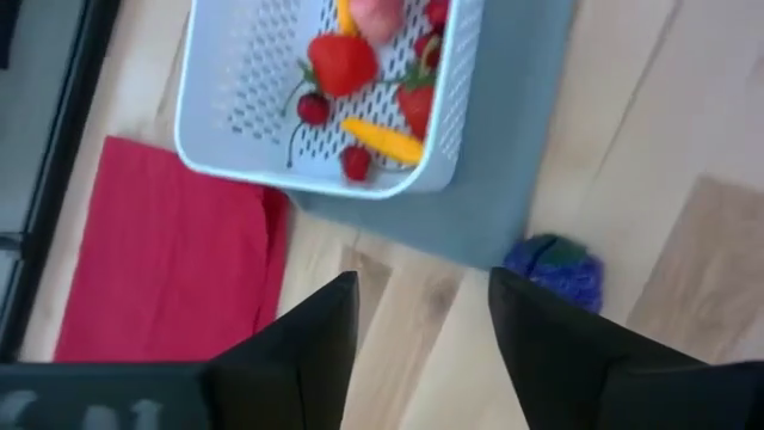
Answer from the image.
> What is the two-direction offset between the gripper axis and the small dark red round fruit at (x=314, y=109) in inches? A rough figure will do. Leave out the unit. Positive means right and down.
[-2, -1]
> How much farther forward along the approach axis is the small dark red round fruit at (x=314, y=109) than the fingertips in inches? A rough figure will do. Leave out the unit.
7
